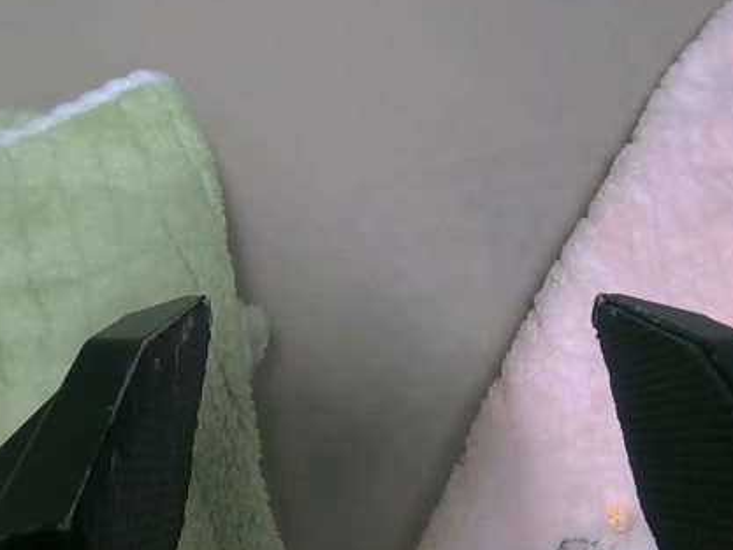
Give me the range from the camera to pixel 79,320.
167 mm.

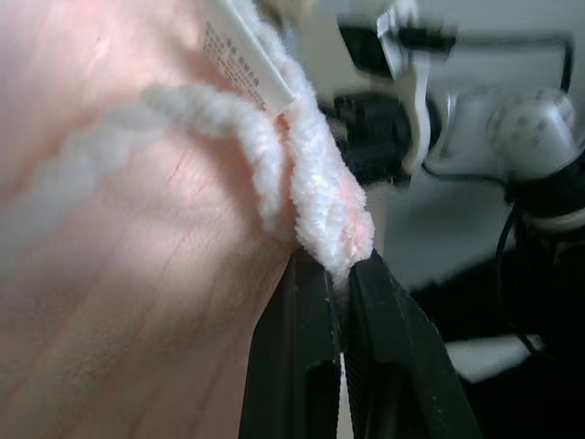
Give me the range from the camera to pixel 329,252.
75 mm.

